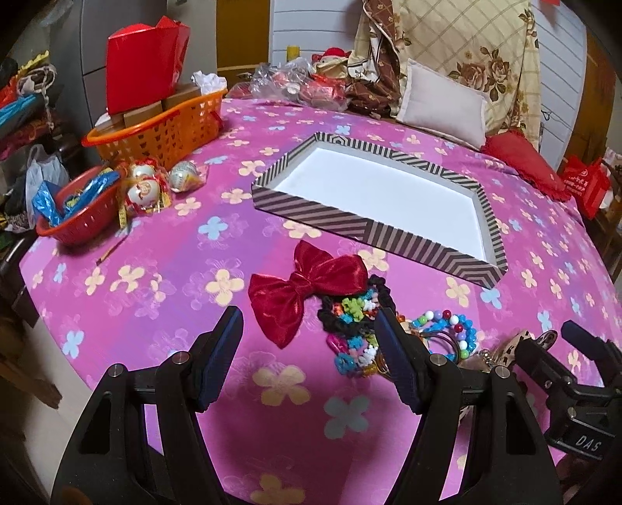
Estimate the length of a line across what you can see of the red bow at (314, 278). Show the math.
Physical size ≈ 10.0 cm
Endpoints: (256, 319), (348, 255)
Size in pixels = sqrt((348 - 256)^2 + (319 - 255)^2) = 112 px
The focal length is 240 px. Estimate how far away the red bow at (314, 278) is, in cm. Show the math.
Distance from the camera = focal length * physical size / size in pixels = 240 * 10.0 / 112 = 21.4 cm
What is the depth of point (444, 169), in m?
0.36
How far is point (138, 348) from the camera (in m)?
0.17
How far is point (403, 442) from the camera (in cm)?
13.0
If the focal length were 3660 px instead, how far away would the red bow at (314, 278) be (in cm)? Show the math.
Distance from the camera = focal length * physical size / size in pixels = 3660 * 10.0 / 112 = 326.8 cm
